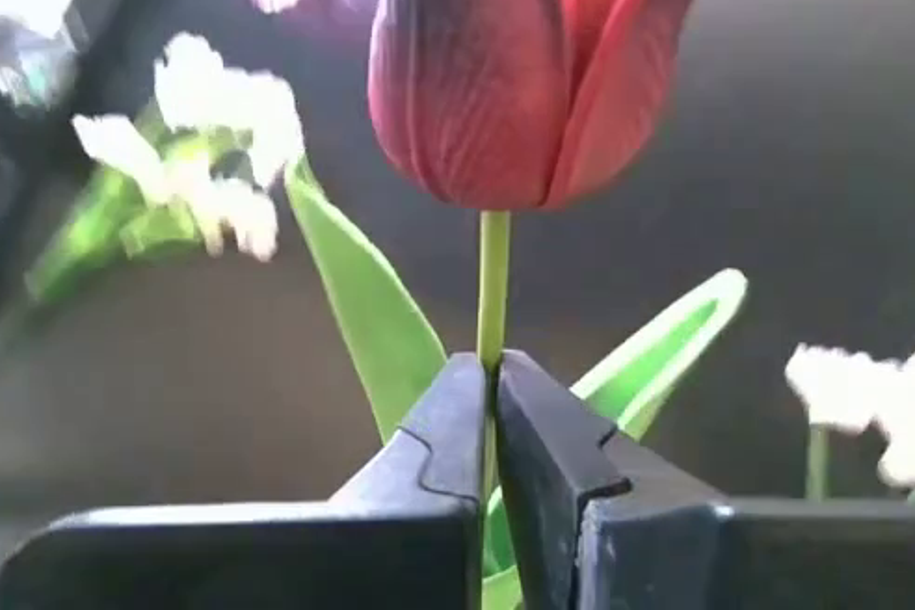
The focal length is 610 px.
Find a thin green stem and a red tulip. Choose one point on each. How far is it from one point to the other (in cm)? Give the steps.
Thin green stem: at (817, 434), depth ~ 22.0 cm
Red tulip: at (529, 25), depth ~ 7.6 cm
Offset across the image ~ 15.5 cm
Depth offset = 22.0 - 7.6 = 14.4 cm
Distance = sqrt(offset across the image**2 + depth offset**2) = sqrt(15.5**2 + 14.4**2) = 21.2 cm
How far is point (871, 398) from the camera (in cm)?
21.4
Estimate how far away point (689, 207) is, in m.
0.258
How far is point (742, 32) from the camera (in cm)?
26.5
